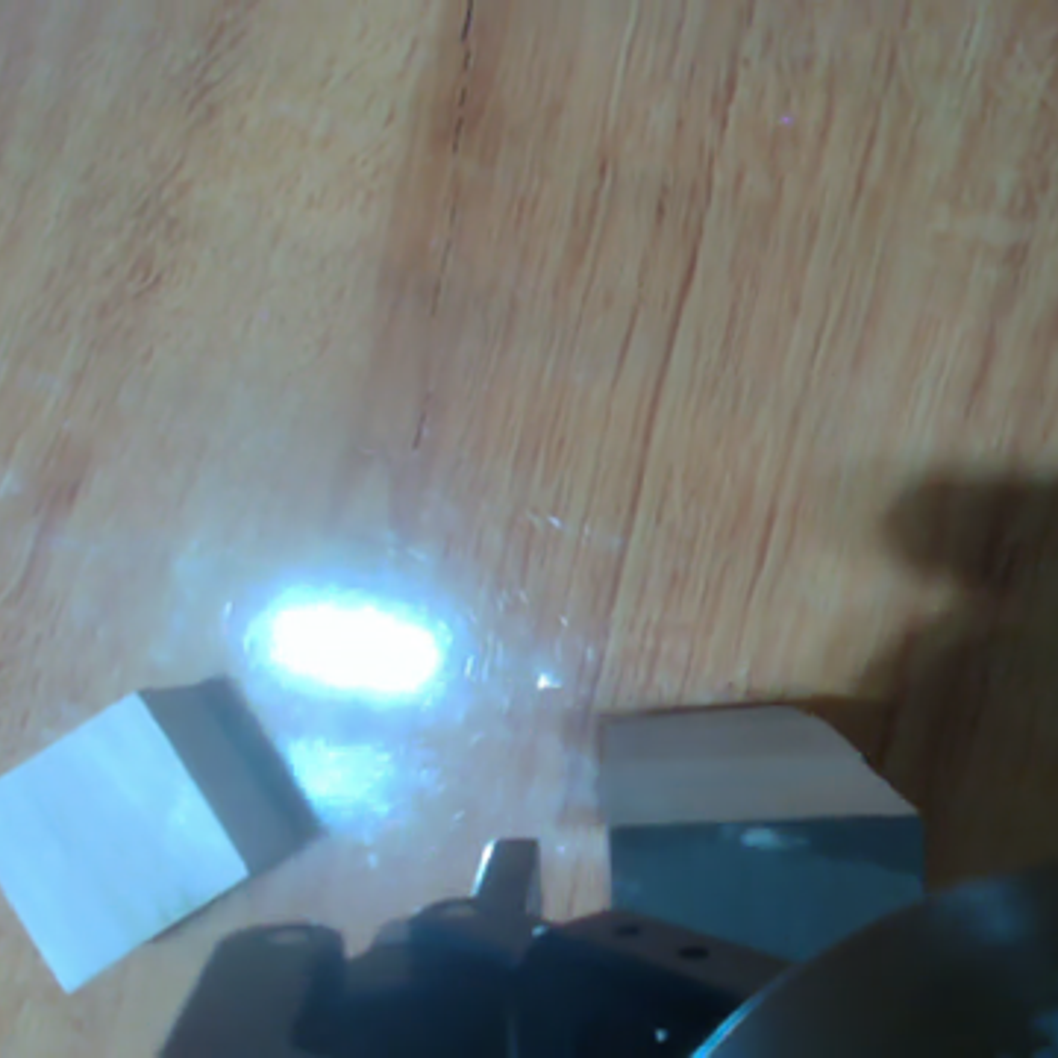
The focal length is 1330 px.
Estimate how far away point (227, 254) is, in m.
0.359
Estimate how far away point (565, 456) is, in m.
0.357
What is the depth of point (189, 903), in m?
0.303
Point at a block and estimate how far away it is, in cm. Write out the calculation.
Pixel: (154, 809)
Opposite edges: (7, 901), (266, 739)
Apparent size = sqrt((266 - 7)**2 + (901 - 739)**2) = 305 px
Real size ~ 7.3 cm
Depth = focal length * real size / apparent size = 1330 * 7.3 / 305 = 31.8 cm
